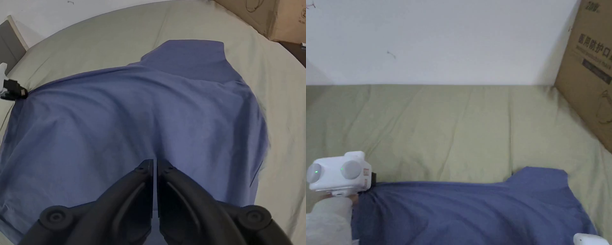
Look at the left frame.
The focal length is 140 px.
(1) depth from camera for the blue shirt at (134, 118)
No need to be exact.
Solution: 21 centimetres.
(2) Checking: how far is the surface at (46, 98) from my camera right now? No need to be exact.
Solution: 27 centimetres.
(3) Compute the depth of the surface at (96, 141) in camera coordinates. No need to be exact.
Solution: 20 centimetres.
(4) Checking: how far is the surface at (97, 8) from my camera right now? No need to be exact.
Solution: 64 centimetres.
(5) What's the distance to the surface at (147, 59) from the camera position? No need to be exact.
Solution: 28 centimetres.
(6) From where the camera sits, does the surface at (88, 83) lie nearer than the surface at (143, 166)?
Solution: No.
